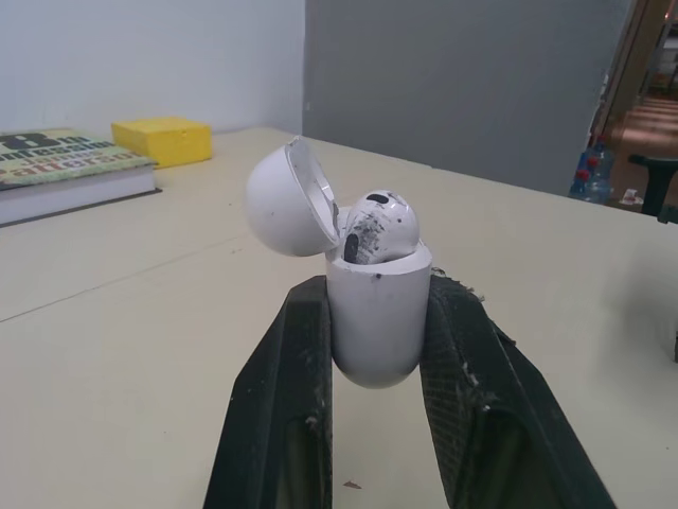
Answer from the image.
camera proximity point [68, 222] vs point [19, 461]: point [19, 461]
distance camera to point [408, 313]: 3 inches
true distance point [408, 313] to point [299, 369]: 1 inch
